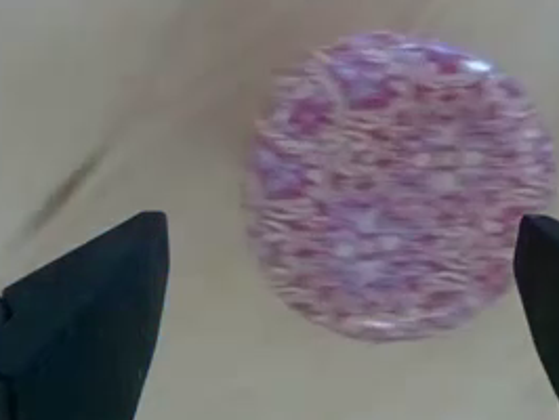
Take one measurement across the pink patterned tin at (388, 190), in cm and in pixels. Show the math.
True size ≈ 5.8 cm
Edge pixels: (325, 327), (455, 49)
Size in the image = √((455 - 325)² + (327 - 49)²) = 307 px
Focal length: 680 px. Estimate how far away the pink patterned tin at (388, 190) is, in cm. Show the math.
Depth = focal length × true size / size in the image = 680 × 5.8 / 307 = 12.8 cm
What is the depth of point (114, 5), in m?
0.149
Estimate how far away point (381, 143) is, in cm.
12.3
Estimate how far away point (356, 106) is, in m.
0.122
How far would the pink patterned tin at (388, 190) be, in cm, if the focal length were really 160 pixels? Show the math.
Depth = focal length × true size / size in the image = 160 × 5.8 / 307 = 3.0 cm
